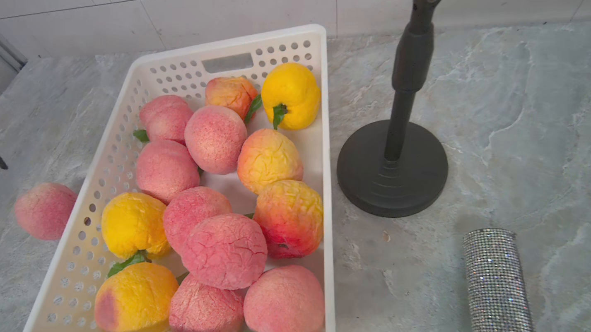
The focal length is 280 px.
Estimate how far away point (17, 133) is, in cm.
51.8
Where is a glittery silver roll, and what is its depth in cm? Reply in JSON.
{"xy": [504, 329], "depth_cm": 20.1}
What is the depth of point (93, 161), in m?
0.305
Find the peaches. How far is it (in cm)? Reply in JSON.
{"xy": [224, 249], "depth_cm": 20.6}
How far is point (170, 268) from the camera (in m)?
0.308
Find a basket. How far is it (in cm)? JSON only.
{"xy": [100, 183], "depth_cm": 30.9}
